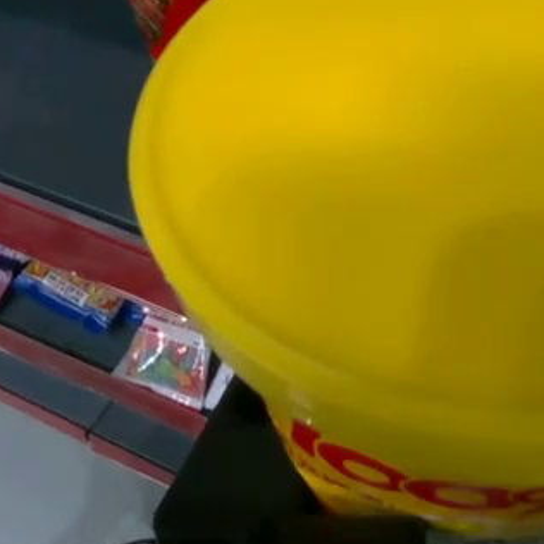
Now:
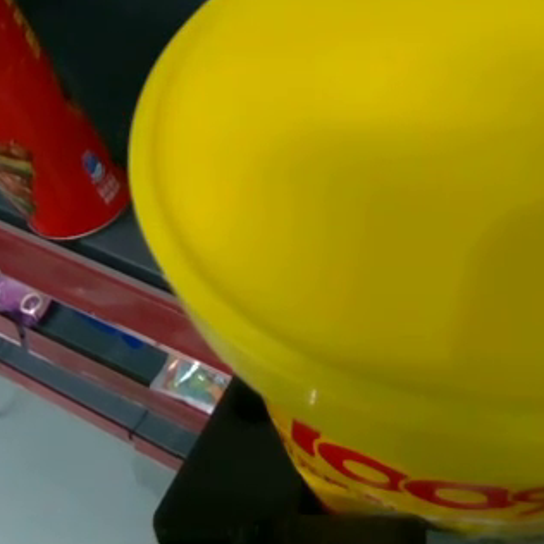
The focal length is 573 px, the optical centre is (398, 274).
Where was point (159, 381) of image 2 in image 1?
[122, 367]
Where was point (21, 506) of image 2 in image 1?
out of view
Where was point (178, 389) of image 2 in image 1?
[142, 376]
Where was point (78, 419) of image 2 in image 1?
[31, 419]
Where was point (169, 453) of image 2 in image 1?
[130, 452]
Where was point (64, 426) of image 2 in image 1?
[16, 427]
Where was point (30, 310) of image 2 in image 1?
out of view
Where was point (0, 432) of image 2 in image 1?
out of view
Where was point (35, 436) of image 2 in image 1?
out of view
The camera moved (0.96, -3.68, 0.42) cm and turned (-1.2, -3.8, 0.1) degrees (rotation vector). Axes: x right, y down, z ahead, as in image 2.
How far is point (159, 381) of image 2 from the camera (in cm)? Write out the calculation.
Match in image 1: (122, 367)
Lens distortion: small
Corrected for the turn = (122, 367) rotated by (1.2, 3.8, -0.1) degrees = (168, 353)
Shift in y = 353 - 381 = -28 px
Pixels from centre = 353 - 274 = 79 px
Depth = (focal length * move down - pixels from centre * move ahead) / shift = (573 * (-3.68) - 79 * 0.42) / (-28) = (-2108.64 - 33.18) / (-28) = -2141.82 / (-28) = 76.5 cm
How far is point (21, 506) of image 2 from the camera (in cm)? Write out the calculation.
Match in image 1: out of view, so can't triangulate
Estimated depth ≈ 118.7 cm
